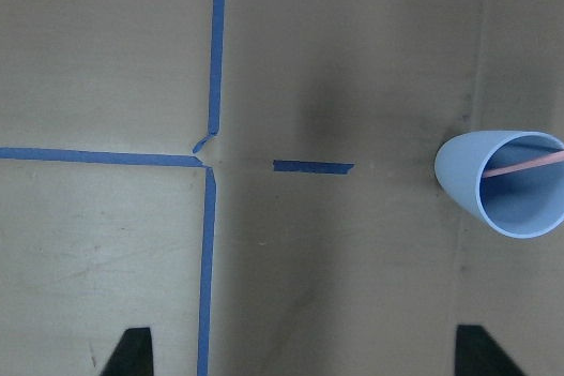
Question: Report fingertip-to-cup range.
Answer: 12.4 inches

